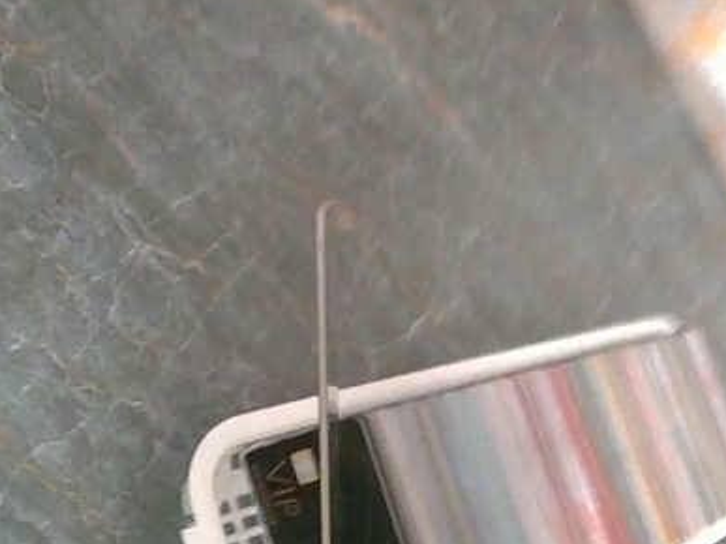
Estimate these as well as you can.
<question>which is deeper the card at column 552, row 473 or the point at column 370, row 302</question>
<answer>The point at column 370, row 302</answer>
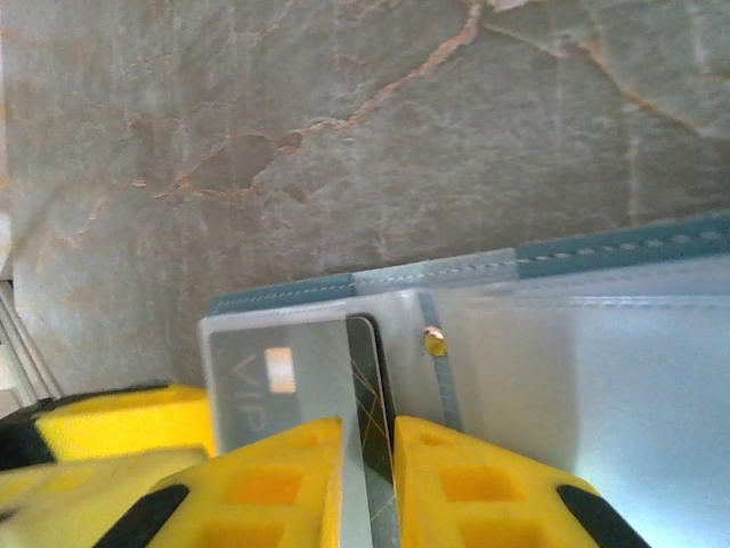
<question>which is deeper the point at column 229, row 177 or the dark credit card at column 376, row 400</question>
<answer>The point at column 229, row 177</answer>
